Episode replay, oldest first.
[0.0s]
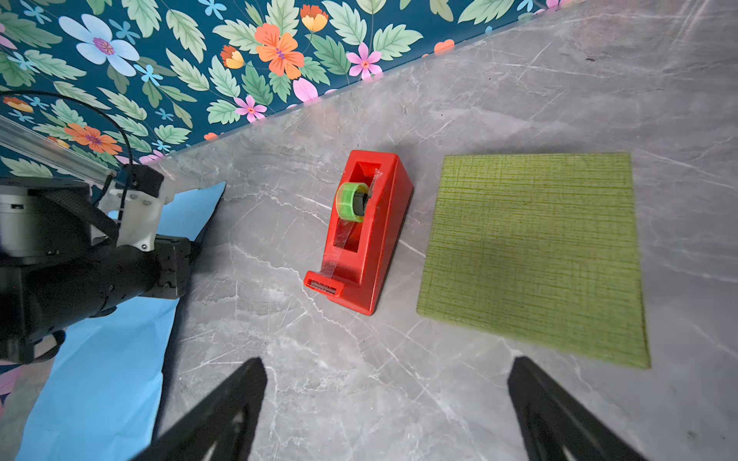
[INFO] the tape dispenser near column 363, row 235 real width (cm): 7.7
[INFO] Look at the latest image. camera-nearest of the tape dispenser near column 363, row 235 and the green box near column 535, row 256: green box
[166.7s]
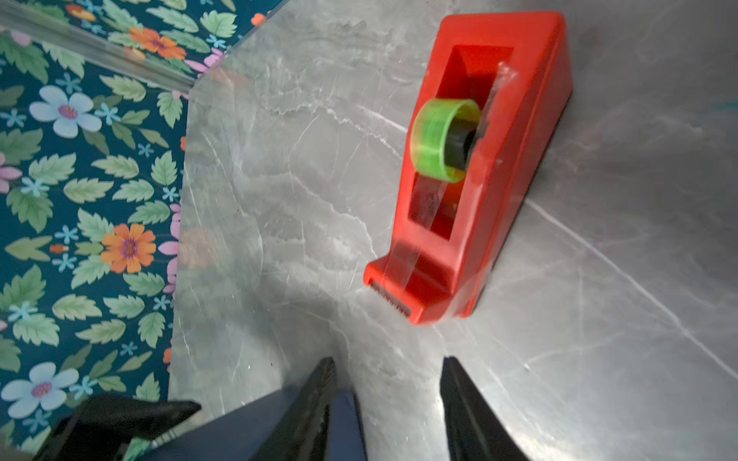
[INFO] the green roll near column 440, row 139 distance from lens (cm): 11.8
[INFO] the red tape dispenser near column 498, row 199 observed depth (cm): 13.3
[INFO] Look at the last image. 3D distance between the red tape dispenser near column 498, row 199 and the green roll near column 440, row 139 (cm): 4.4
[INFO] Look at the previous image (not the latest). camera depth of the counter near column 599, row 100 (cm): 28.2
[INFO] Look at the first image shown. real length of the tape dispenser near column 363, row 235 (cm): 14.6
